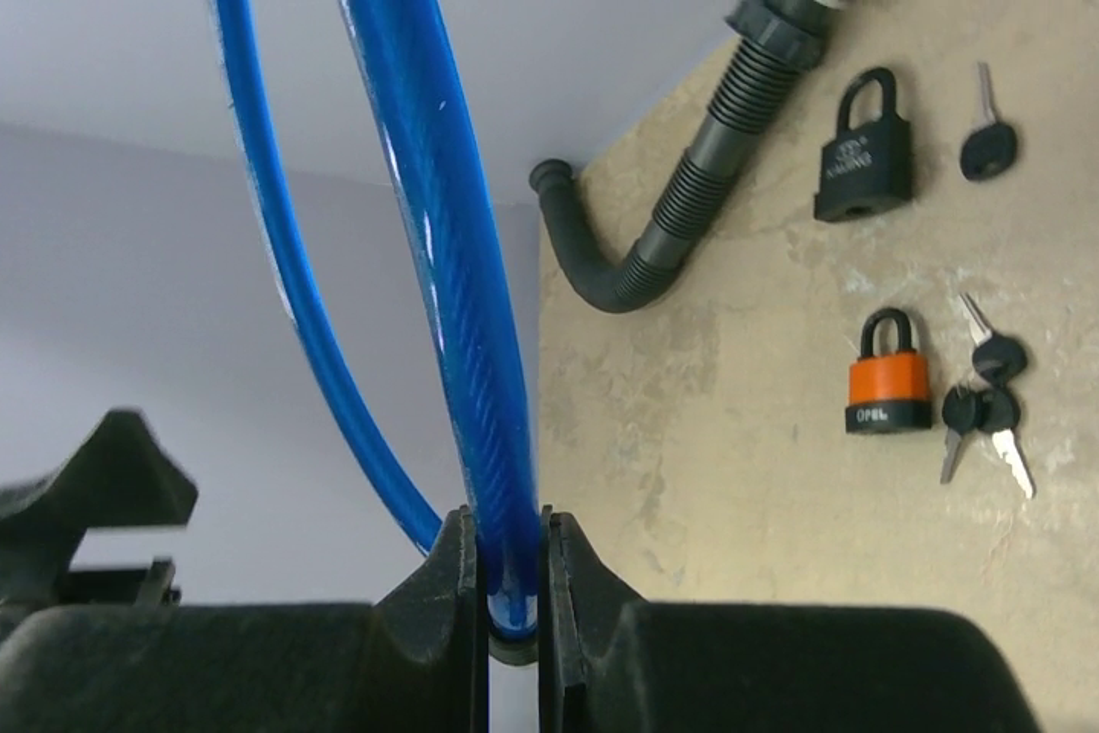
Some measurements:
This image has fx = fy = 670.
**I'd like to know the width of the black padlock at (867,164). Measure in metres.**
0.046 metres

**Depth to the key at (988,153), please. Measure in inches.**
13.1 inches

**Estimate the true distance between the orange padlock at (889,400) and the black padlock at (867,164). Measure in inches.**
5.4 inches

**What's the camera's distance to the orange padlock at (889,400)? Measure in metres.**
0.361 metres

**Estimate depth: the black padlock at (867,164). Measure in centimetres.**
37.9 centimetres

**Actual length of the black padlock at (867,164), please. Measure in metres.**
0.090 metres

